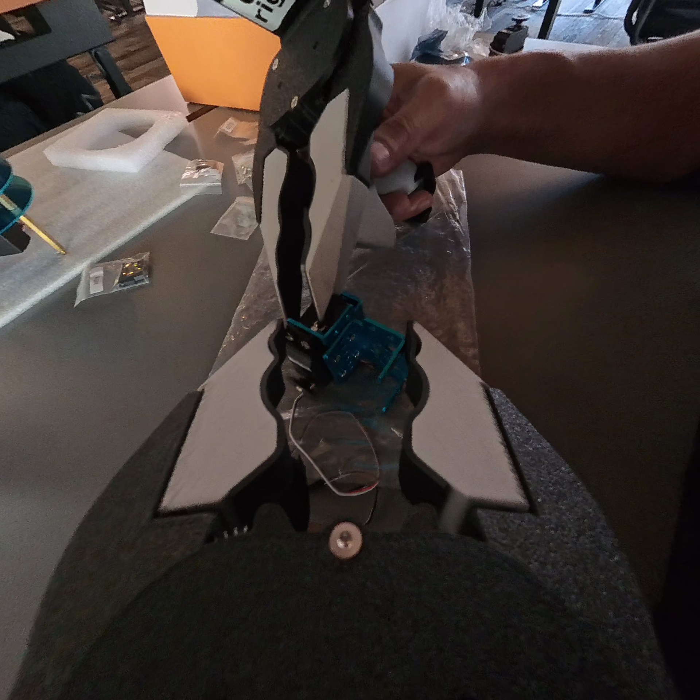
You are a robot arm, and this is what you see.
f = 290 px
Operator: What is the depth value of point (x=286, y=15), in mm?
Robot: 154 millimeters
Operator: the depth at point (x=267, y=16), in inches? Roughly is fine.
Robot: 6 inches
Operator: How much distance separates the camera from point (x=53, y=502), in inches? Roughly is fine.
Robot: 7 inches
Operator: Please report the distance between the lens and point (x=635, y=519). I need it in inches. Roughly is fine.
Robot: 6 inches
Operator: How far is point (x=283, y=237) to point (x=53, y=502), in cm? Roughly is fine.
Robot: 20 centimeters
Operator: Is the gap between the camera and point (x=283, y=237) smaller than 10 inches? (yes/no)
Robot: Yes
